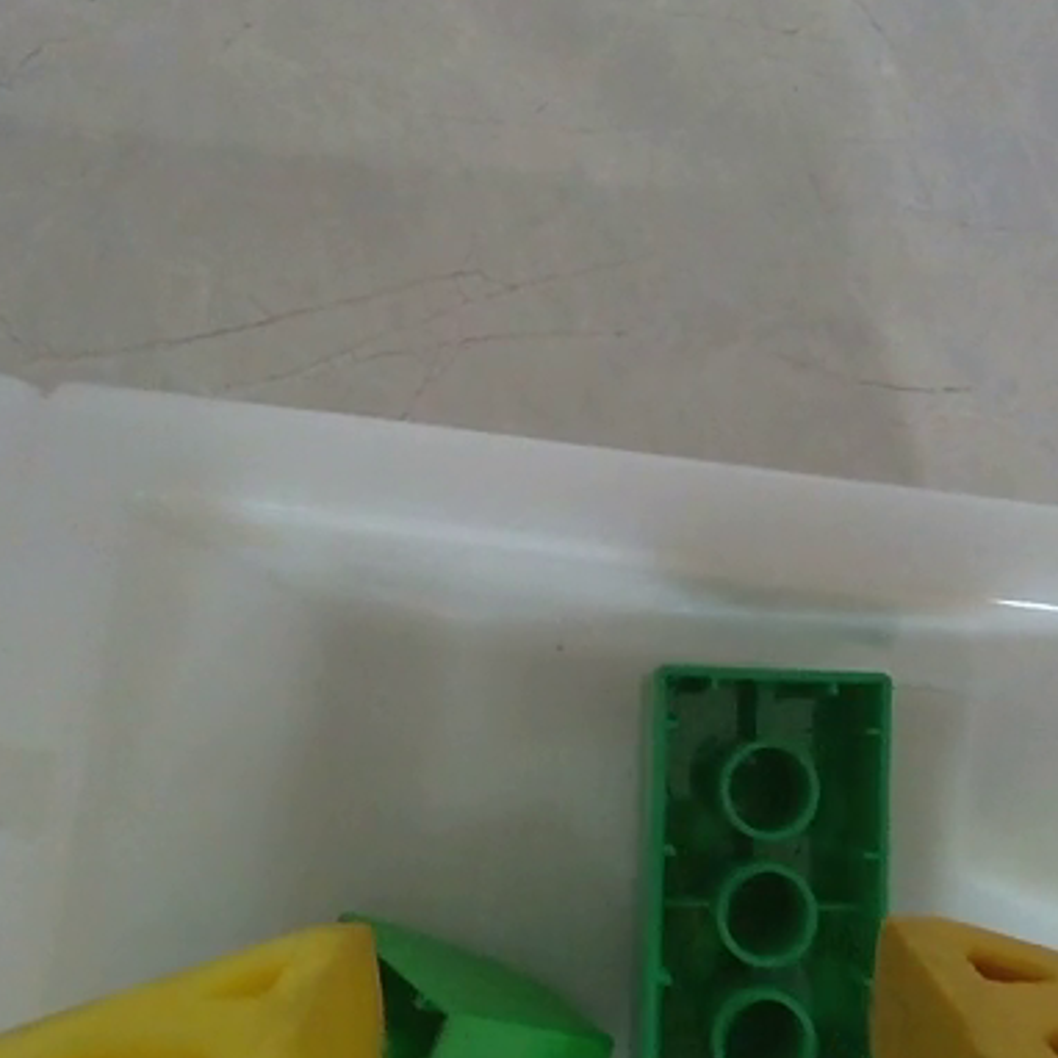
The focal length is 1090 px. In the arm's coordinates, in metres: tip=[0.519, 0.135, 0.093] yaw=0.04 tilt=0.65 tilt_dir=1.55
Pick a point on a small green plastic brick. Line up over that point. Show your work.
Small green plastic brick: pixel (771, 760)
Spot straight below the gripper: (601, 897)
Error right in the picture ≈ 0.022 m
Error up in the picture ≈ 0.019 m
Picture right, in the arm's axes = (cos(yaw), sin(yaw)) = (cos(0.04), sin(0.04)) = (0.999, 0.040)
Picture up, in the arm's axes = (-sin(yaw), cos(yaw)) = (-0.040, 0.999)
Move = error right * picture right + error up * picture up = 0.022 * (0.999, 0.040) + 0.019 * (-0.040, 0.999) = (0.021, 0.020) m
Goal = tip + move = (0.519, 0.135) + (0.021, 0.020) = (0.540, 0.155) m
Length of the move = sqrt(0.021^2 + 0.020^2) = 0.029 m
Already lined up (within 0.02 m)? 0.029 >= 0.02, so no
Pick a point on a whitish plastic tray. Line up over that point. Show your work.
Whitish plastic tray: pixel (131, 685)
Spot straight below the gripper: (601, 897)
Error right in the picture ≈ -0.042 m
Error up in the picture ≈ 0.026 m
Picture right, in the arm's axes = (cos(yaw), sin(yaw)) = (cos(0.04), sin(0.04)) = (0.999, 0.040)
Picture up, in the arm's axes = (-sin(yaw), cos(yaw)) = (-0.040, 0.999)
Move = error right * picture right + error up * picture up = -0.042 * (0.999, 0.040) + 0.026 * (-0.040, 0.999) = (-0.043, 0.024) m
Goal = tip + move = (0.519, 0.135) + (-0.043, 0.024) = (0.476, 0.159) m
Length of the move = sqrt((-0.043)^2 + 0.024^2) = 0.049 m
Already lined up (within 0.02 m)? 0.049 >= 0.02, so no
